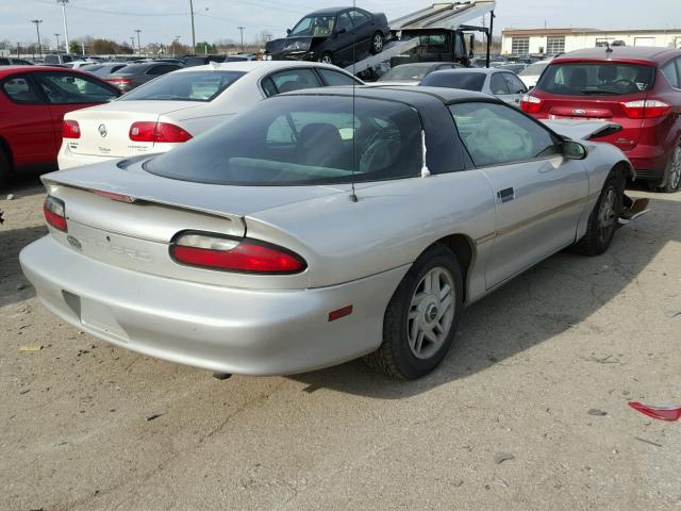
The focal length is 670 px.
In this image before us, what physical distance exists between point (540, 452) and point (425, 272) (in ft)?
3.19

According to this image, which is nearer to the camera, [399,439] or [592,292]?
[399,439]

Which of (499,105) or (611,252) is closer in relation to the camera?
(499,105)

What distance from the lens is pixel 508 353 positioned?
12.2 feet

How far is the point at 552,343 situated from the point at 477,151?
1197 millimetres

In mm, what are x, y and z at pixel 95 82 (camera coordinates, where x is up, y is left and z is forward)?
(2365, 3354, 9148)

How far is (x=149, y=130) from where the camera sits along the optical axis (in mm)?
5980

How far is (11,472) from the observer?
8.80ft

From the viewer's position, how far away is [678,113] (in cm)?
774

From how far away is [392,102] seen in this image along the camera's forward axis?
3711 millimetres

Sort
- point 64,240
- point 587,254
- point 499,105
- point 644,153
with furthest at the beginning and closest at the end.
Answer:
point 644,153 > point 587,254 > point 499,105 > point 64,240

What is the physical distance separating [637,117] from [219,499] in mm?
6677

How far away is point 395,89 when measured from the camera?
13.1ft

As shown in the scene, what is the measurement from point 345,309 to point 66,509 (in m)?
1.30

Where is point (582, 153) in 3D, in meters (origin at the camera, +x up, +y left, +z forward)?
(0.70, -1.68, 4.63)

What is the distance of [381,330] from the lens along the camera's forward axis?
3.06 meters

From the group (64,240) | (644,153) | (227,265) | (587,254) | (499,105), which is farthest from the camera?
(644,153)

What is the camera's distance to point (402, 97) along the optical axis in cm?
378

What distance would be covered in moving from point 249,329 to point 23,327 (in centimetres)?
222

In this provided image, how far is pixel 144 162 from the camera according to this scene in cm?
377

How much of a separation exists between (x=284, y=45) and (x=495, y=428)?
49.2ft

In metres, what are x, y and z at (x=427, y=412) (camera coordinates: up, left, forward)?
(-0.73, -0.40, 3.12)
